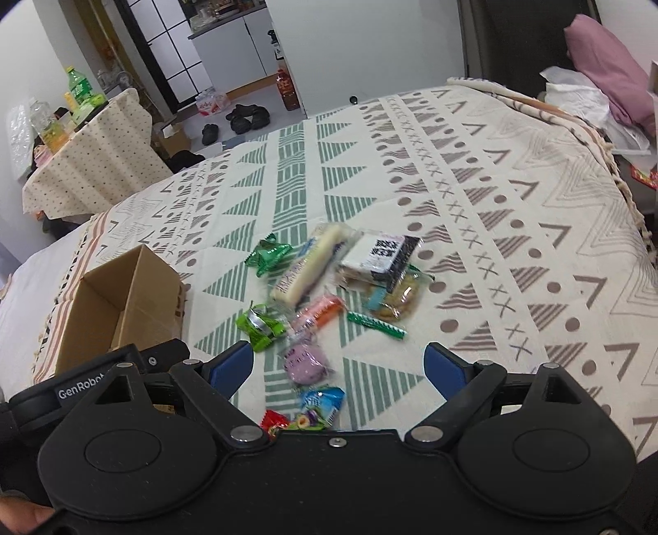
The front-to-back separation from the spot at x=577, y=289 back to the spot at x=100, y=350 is 87mm.
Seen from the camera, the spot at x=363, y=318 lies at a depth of 296mm.
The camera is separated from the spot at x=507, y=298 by 268mm.
